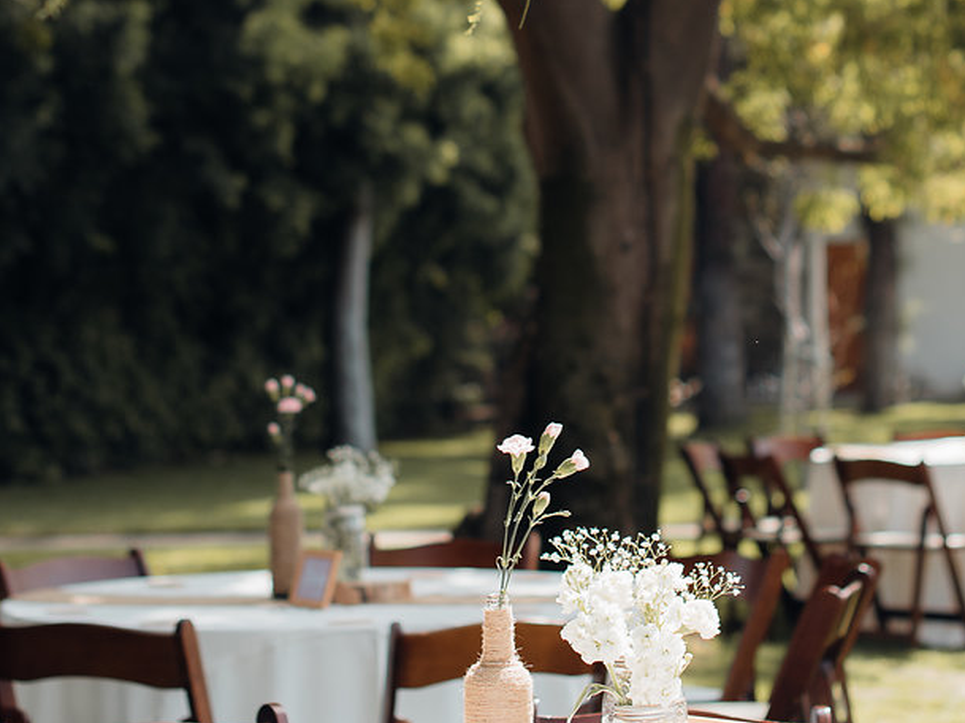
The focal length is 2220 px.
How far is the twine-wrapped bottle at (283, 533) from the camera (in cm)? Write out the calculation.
Opposite edges: (286, 470), (285, 598)
True size: about 35.8 cm
Size in the image = sqrt((286 - 285)^2 + (598 - 470)^2) = 128 px
Distance from the camera = focal length * true size / size in the image = 2220 * 35.8 / 128 = 620.9 cm
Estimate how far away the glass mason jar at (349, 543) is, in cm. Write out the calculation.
Opposite edges: (345, 503), (353, 582)
True size: about 23.2 cm
Size in the image = sqrt((353 - 345)^2 + (582 - 503)^2) = 79 px
Distance from the camera = focal length * true size / size in the image = 2220 * 23.2 / 79 = 651.9 cm
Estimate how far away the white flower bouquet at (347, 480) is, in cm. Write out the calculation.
Opposite edges: (300, 478), (395, 477)
True size: about 28.0 cm
Size in the image = sqrt((395 - 300)^2 + (478 - 477)^2) = 95 px
Distance from the camera = focal length * true size / size in the image = 2220 * 28.0 / 95 = 654.3 cm
